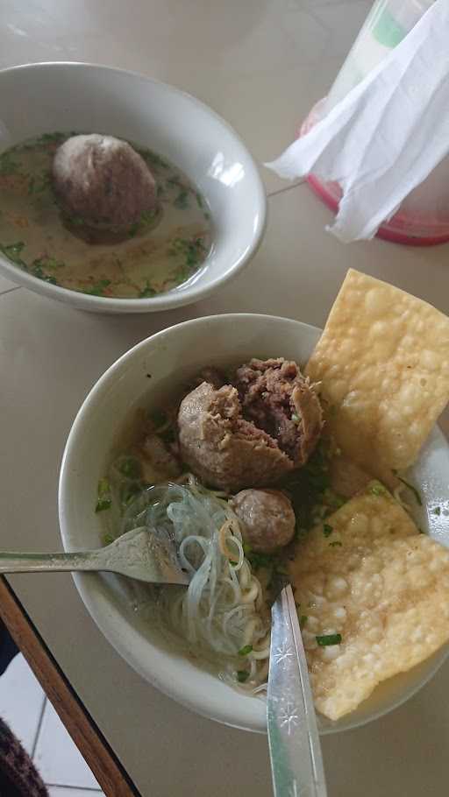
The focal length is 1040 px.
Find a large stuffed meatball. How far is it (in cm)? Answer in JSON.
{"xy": [250, 426], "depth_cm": 46.7}
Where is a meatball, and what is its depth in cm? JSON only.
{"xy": [226, 441], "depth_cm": 45.2}
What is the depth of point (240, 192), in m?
0.544
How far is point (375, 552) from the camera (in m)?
0.467
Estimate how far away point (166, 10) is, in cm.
66.4
